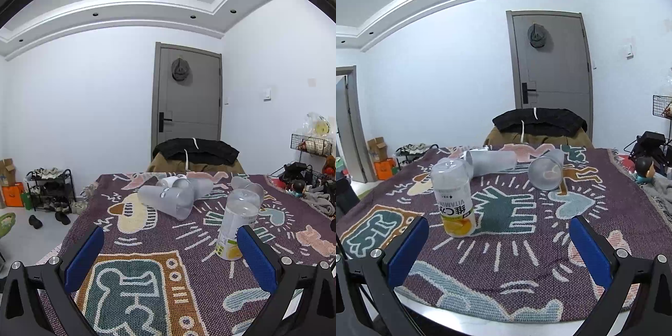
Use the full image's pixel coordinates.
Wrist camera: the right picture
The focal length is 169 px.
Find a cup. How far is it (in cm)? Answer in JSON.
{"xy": [546, 172], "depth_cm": 39.7}
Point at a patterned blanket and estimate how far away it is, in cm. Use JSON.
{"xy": [618, 199], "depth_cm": 32.2}
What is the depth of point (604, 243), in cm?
7.1
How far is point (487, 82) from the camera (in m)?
1.719
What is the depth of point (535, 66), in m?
1.557
